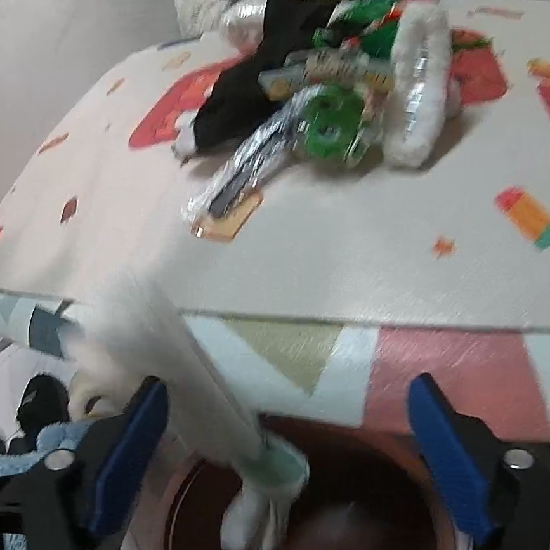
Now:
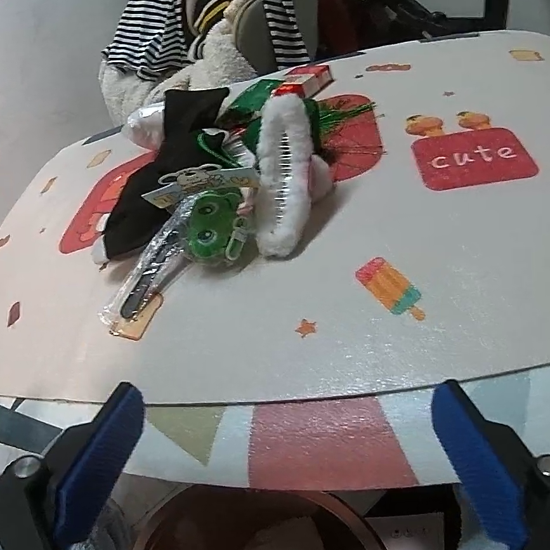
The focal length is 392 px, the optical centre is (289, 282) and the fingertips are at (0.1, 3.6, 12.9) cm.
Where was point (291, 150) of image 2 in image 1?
[431, 57]
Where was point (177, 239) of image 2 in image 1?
[285, 135]
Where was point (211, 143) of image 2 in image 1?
[329, 42]
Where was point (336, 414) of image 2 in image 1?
[474, 349]
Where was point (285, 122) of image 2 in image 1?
[428, 27]
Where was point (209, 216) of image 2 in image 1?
[331, 112]
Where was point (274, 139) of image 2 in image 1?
[413, 43]
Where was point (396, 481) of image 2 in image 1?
[530, 433]
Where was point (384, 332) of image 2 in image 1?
[527, 265]
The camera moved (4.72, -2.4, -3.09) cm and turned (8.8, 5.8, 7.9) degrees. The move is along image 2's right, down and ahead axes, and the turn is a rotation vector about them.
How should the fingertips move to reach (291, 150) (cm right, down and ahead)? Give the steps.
Same point in image 1: (431, 57)
Lens distortion: too large to triangulate
Depth ≈ 26.1 cm
Right of the camera ≈ 0.2 cm
Down from the camera ≈ -9.2 cm
Offset = (right, down, depth) - fingertips = (0.2, -9.2, 26.1) - (0.1, 3.6, 12.9) = (0.1, -12.8, 13.2) cm
Between the fingers? no
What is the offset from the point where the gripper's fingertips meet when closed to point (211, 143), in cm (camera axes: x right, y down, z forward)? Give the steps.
Same point in image 1: (329, 42)
Lens distortion: too large to triangulate
Depth ≈ 32.3 cm
Right of the camera ≈ -6.8 cm
Down from the camera ≈ -12.2 cm
Offset = (right, down, depth) - fingertips = (-6.8, -12.2, 32.3) - (0.1, 3.6, 12.9) = (-6.9, -15.8, 19.4) cm
Between the fingers? no
